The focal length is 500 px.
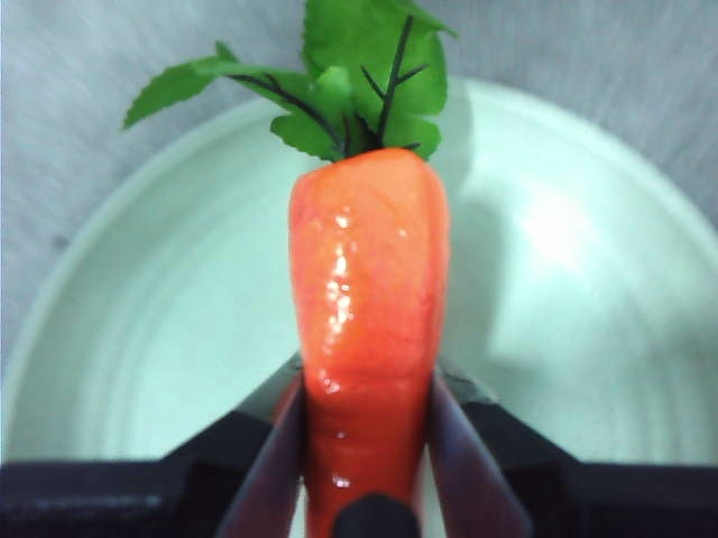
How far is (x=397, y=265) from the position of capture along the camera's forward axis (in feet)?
0.35

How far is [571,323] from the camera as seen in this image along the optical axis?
0.14m

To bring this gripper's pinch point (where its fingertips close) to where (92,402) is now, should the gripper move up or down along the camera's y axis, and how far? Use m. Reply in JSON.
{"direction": "down", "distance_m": 0.019}

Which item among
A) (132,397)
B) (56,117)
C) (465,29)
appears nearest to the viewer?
(132,397)

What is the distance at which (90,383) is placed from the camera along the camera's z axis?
0.17m

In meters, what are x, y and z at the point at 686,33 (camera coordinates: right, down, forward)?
(0.108, -0.080, 0.172)

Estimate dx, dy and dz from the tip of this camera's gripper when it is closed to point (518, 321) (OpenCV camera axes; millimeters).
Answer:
(44, -10, 14)

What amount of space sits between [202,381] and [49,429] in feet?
0.15

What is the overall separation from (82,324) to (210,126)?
0.08 m

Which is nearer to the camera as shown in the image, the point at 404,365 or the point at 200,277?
the point at 404,365

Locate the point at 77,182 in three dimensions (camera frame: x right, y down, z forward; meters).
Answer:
(-0.116, -0.034, 0.204)

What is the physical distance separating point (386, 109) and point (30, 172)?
0.541ft

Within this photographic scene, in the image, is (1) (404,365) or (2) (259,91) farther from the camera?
(2) (259,91)

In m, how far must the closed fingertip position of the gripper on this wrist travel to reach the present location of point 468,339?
0.03

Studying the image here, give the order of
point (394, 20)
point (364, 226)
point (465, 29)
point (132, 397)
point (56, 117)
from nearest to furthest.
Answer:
point (364, 226) < point (394, 20) < point (132, 397) < point (465, 29) < point (56, 117)

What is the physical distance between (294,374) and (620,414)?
0.09 m

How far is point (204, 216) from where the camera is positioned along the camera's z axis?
18.2cm

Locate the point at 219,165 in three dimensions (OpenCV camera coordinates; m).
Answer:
(-0.052, -0.035, 0.176)

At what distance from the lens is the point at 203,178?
0.18m

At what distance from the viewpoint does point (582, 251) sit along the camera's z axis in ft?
0.47

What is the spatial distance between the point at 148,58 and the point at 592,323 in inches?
8.07

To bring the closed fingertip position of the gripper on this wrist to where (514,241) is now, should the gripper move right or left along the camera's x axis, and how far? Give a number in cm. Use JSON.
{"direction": "right", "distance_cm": 4.5}

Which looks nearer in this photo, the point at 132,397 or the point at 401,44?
the point at 401,44

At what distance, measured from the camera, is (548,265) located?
14.9 cm

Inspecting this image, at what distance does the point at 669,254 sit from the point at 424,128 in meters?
0.07

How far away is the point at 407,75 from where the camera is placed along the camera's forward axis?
0.428 ft

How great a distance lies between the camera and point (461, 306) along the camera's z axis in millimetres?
154
